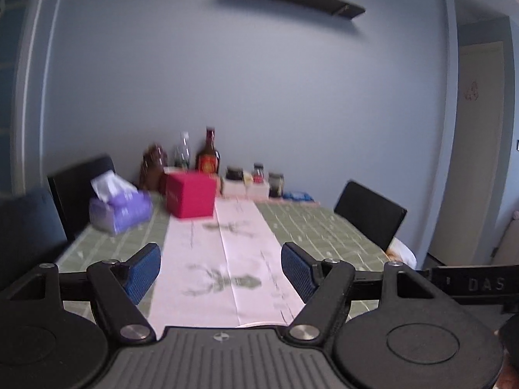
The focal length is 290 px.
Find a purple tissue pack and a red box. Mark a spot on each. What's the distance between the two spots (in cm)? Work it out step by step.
Purple tissue pack: at (126, 210), depth: about 69.4 cm
Red box: at (190, 192), depth: about 81.9 cm
Difference across the image: about 15.7 cm
Depth difference = 81.9 - 69.4 = 12.5 cm
Total distance = sqrt(difference across the image^2 + depth difference^2) = sqrt(15.7^2 + 12.5^2) = 20.1 cm
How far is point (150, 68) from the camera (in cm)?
110.0
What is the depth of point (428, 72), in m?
1.18
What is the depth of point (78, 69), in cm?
107.5
